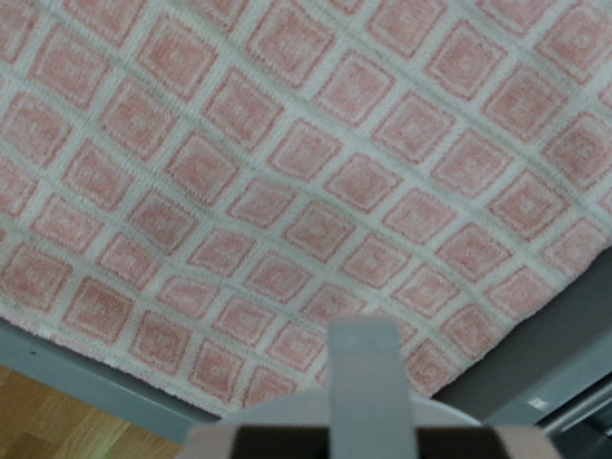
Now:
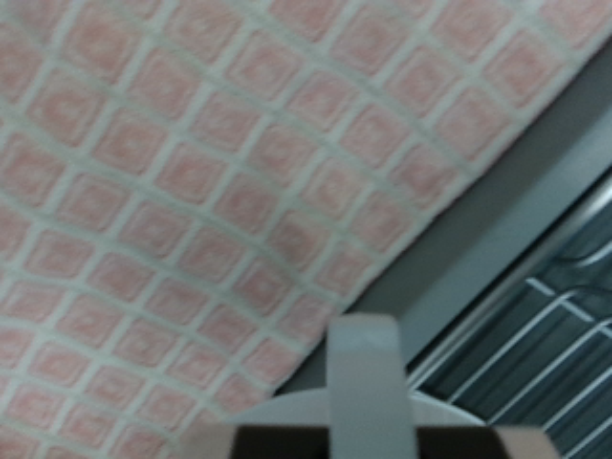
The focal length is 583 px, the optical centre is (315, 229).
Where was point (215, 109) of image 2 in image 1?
out of view
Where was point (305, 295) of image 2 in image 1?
[576, 220]
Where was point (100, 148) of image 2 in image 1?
[377, 18]
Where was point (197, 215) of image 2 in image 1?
[464, 113]
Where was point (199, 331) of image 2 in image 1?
[431, 256]
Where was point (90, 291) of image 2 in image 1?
[321, 199]
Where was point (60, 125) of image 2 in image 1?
out of view
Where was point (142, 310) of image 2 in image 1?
[373, 226]
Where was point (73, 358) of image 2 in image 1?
[286, 274]
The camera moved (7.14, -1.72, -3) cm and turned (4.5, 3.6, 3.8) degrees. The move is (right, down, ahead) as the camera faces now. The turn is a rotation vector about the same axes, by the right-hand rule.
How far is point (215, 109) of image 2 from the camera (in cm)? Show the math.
In image 1: out of view, so can't triangulate
Estimated depth: about 18.9 cm
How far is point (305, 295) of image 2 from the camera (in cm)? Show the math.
In image 1: (576, 220)
Lens distortion: small
Corrected for the turn = (576, 220) rotated by (-4.5, -3.6, -3.8) degrees = (534, 250)
Parallax in x = 534 - 305 = 229 px
Pixels from centre = 534 - 315 = 219 px
Depth = (focal length * move right - pixels from centre * move ahead) / parallax = (583 * 7.14 - 219 * (-3)) / 229 = (4162.62 - (-657)) / 229 = 4819.62 / 229 = 21.0 cm
